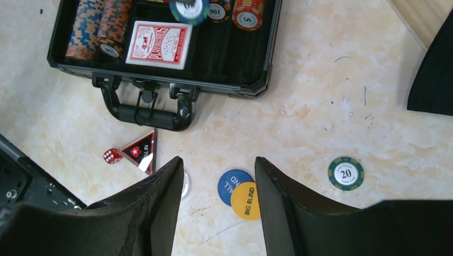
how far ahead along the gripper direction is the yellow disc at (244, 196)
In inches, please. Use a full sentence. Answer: Measured along the approach axis, the fingertips are short of the yellow disc at (244, 196) by 1.7 in.
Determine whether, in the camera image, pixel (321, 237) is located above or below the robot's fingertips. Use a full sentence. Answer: Pixel (321, 237) appears below the robot's fingertips in the camera image.
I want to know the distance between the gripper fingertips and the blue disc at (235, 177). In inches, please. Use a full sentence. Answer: The distance separating the blue disc at (235, 177) from the fingertips is 6.3 in.
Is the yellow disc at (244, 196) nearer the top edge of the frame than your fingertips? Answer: No.
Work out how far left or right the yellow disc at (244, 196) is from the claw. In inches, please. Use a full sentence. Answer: In the left-right direction, the yellow disc at (244, 196) is displaced from the claw by 1.0 in right.
